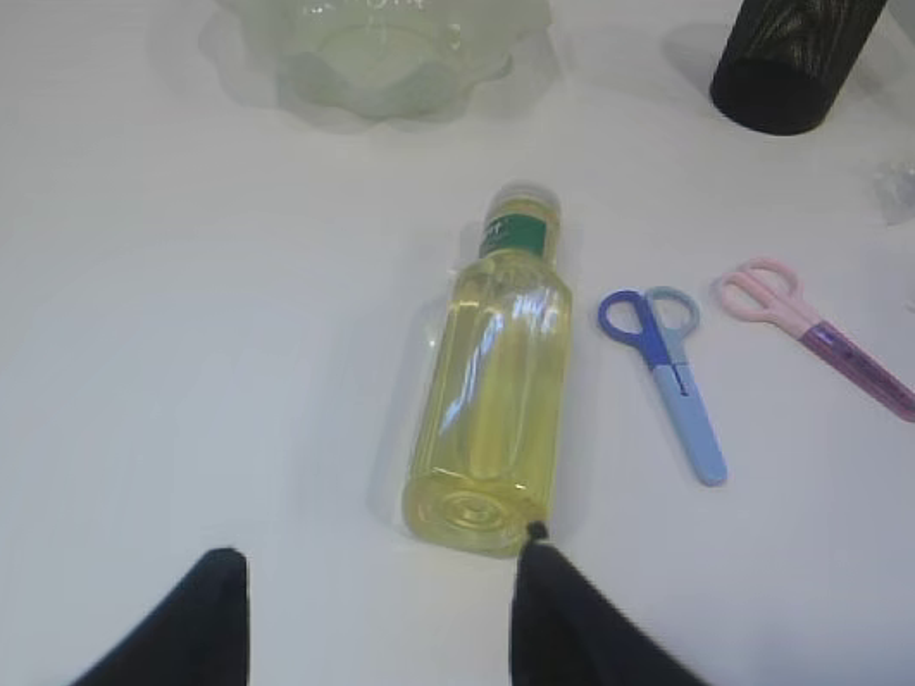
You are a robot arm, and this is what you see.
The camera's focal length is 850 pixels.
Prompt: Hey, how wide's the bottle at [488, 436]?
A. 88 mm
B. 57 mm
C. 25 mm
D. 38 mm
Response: B

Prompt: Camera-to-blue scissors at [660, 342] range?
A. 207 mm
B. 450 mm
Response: B

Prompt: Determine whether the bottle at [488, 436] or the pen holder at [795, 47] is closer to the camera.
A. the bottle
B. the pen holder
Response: A

